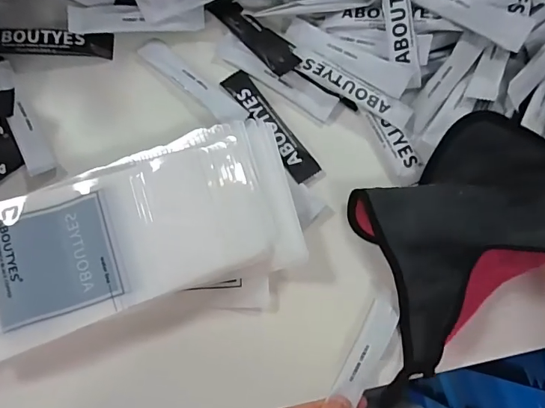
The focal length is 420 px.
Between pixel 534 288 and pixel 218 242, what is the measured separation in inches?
10.27

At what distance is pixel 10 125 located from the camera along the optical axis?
370 millimetres

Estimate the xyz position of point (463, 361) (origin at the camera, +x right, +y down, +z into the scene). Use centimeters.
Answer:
(15.1, 12.6, 32.5)

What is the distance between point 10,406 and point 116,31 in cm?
33.7

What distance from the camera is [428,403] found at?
877mm

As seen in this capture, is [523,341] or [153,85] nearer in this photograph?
[523,341]

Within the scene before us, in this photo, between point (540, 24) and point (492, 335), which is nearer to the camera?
point (492, 335)

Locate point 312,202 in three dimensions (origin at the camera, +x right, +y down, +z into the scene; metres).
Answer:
(0.033, 0.000, 0.360)

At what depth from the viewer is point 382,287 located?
0.341 meters

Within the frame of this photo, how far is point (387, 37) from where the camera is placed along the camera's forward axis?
0.376 meters

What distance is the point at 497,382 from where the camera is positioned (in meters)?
0.557

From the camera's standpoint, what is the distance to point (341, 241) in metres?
0.355

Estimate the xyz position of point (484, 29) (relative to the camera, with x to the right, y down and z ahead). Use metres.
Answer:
(0.171, -0.139, 0.361)

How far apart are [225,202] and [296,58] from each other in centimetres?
14.6

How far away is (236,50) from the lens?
0.401 metres

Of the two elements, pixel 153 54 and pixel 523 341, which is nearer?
pixel 523 341

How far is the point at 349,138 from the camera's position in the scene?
14.98 inches

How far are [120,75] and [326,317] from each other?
11.19 inches

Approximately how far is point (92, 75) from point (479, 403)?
68.4 cm

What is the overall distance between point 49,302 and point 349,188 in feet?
0.852

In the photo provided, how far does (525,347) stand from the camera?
0.339 meters
